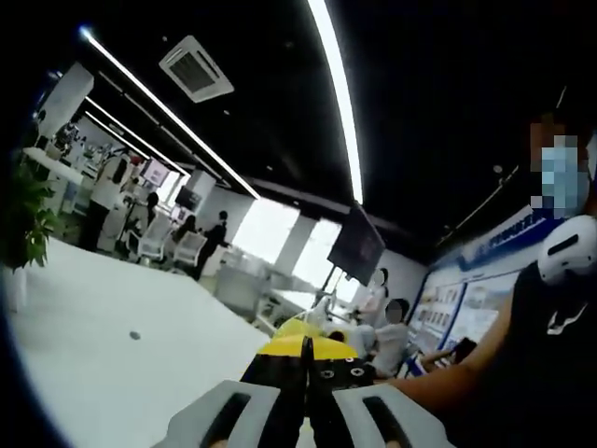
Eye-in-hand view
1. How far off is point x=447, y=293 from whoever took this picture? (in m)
2.53
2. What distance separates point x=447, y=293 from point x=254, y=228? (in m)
5.09
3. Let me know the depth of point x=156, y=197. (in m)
2.05
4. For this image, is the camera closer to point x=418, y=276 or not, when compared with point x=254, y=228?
Yes
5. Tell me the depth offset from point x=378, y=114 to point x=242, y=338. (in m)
-0.85
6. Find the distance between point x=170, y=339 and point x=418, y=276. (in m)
4.95
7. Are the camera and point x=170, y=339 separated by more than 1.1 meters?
No
